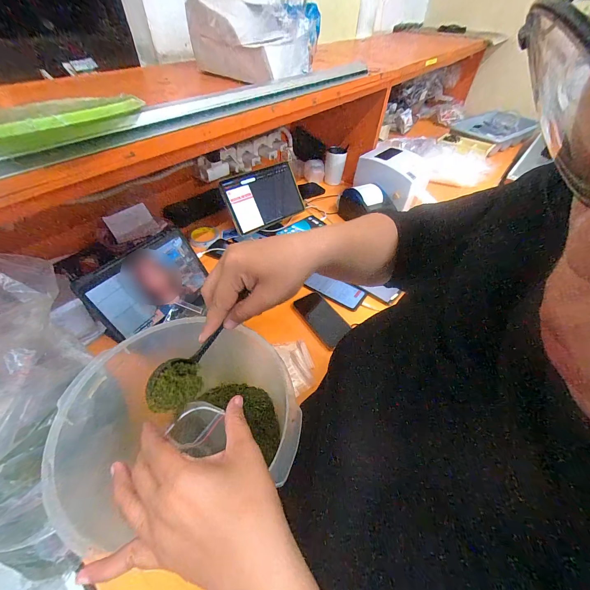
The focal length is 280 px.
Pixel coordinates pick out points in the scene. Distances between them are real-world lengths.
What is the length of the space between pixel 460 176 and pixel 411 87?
2.657 feet

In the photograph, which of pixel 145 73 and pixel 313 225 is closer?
pixel 145 73

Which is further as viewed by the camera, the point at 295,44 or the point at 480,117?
the point at 480,117

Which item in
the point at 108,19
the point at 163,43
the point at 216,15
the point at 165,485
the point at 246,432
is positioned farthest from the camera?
the point at 163,43

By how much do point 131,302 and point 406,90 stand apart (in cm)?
187.0

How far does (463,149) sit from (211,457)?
1567mm

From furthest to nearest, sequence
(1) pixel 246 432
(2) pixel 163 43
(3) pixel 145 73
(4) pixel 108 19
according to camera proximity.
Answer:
(2) pixel 163 43 → (4) pixel 108 19 → (3) pixel 145 73 → (1) pixel 246 432

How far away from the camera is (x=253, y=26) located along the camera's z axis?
0.53m

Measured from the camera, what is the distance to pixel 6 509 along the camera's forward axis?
287mm

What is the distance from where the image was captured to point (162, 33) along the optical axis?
0.93m

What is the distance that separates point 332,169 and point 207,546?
1.27 m

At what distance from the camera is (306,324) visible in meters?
0.63

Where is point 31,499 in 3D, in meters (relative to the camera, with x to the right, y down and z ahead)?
(-0.282, 0.219, 0.298)

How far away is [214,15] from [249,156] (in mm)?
471

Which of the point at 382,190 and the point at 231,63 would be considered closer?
the point at 231,63

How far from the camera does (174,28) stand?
0.88m

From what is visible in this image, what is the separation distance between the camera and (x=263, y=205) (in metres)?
0.86

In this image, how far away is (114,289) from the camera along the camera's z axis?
565 mm

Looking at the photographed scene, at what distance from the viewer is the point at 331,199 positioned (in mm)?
1075

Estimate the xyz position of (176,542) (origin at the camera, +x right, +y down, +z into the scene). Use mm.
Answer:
(-77, 161, 180)

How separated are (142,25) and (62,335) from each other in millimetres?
883

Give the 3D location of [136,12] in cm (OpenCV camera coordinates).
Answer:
(-41.2, -73.5, 72.3)

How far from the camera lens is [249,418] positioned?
413 mm
